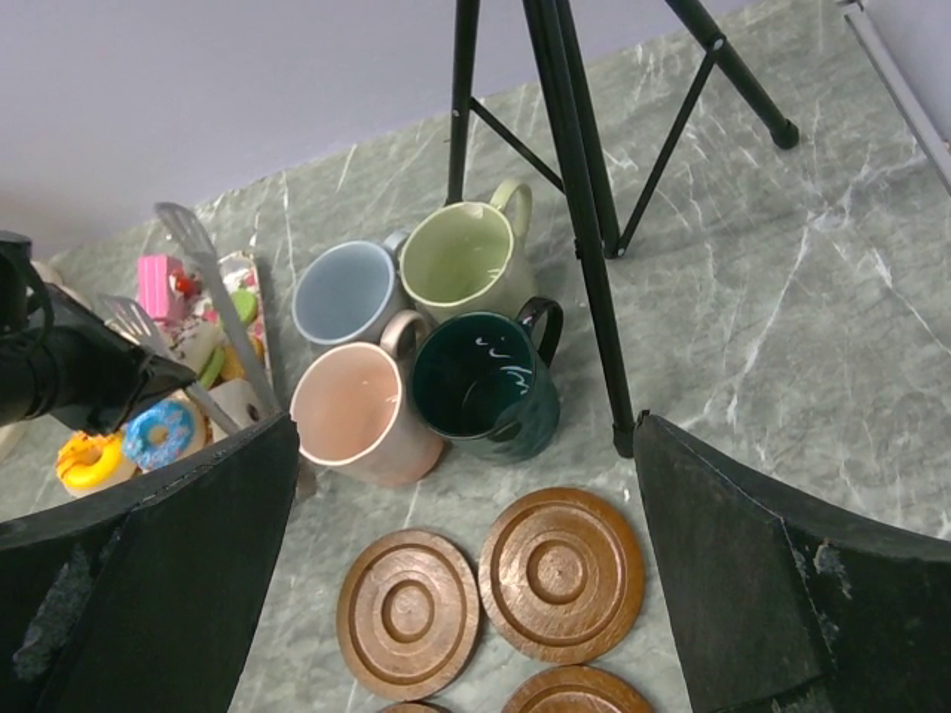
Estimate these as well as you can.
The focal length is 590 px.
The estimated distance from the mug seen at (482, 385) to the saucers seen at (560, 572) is 0.144 meters.
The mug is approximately 0.088 meters in width.
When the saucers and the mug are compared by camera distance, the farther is the mug.
